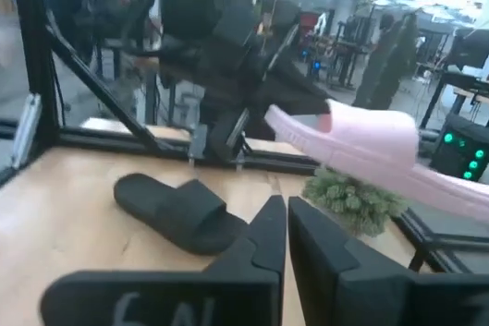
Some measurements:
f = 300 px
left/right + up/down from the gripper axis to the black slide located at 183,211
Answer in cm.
Left: 10.9 cm and down: 16.0 cm

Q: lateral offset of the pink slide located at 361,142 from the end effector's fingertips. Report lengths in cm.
Right: 8.4 cm

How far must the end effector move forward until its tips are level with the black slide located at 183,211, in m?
0.285 m

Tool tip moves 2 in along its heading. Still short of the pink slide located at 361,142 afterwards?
Yep

